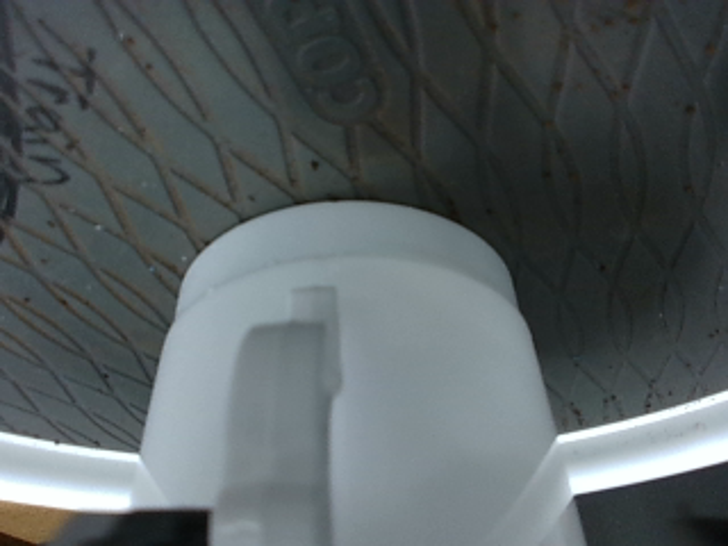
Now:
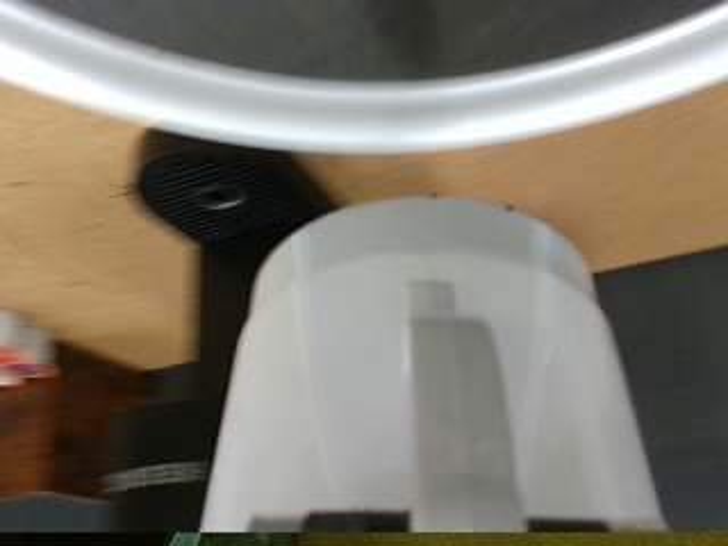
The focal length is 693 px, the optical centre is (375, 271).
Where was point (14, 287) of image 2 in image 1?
out of view
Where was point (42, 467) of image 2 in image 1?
out of view
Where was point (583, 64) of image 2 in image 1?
hidden
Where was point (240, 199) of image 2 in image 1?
hidden
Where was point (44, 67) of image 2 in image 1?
out of view
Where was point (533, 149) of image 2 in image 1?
hidden
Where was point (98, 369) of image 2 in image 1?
out of view
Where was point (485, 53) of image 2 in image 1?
hidden
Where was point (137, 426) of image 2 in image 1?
out of view
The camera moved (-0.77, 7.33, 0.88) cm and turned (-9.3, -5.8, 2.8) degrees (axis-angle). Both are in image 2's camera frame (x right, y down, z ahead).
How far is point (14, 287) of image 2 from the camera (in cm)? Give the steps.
Match in image 1: out of view, so can't triangulate
Depth ≈ 68.2 cm
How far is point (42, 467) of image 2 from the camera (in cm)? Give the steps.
Match in image 1: out of view, so can't triangulate
Depth ≈ 73.8 cm
